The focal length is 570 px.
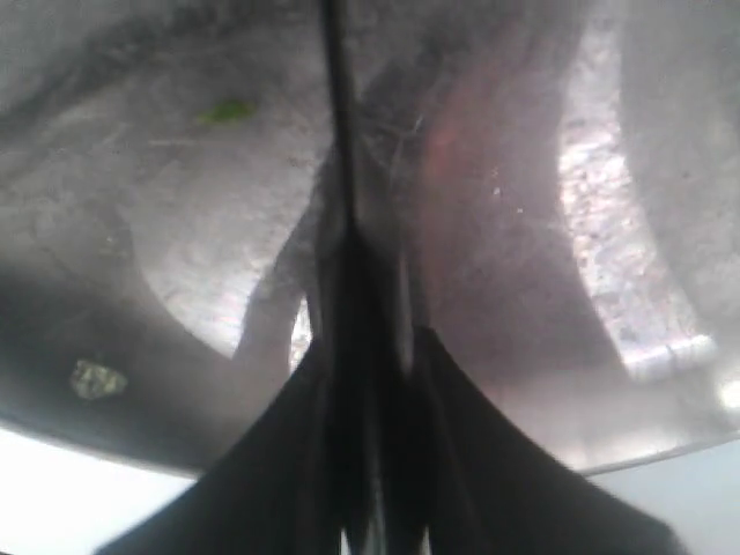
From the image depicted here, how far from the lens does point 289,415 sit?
0.086 meters

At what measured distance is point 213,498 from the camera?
6.6 centimetres

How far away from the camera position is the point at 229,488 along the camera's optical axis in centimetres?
6.8

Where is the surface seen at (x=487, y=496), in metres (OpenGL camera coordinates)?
(0.014, -0.028, -0.065)

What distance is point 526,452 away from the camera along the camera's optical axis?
7.4 centimetres

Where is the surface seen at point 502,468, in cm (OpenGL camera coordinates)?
(1.7, -2.7, -7.1)

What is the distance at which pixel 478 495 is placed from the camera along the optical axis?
0.066 meters

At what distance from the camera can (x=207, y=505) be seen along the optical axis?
0.065 meters

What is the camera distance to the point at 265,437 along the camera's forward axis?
0.080m

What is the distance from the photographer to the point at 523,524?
2.38 inches

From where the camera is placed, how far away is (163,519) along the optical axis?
0.062m
